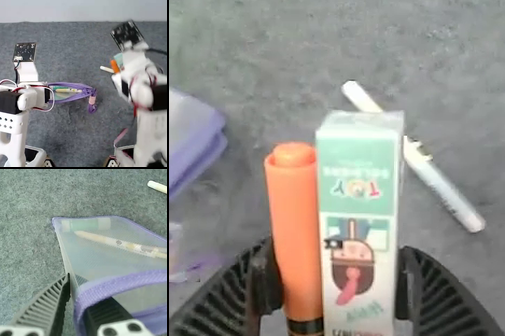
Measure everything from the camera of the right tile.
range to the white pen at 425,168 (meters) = 0.345
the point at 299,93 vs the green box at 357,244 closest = green box at 357,244
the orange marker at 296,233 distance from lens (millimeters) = 115
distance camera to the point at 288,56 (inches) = 14.0
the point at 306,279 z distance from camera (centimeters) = 12.0
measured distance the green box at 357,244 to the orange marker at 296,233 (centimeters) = 1.5
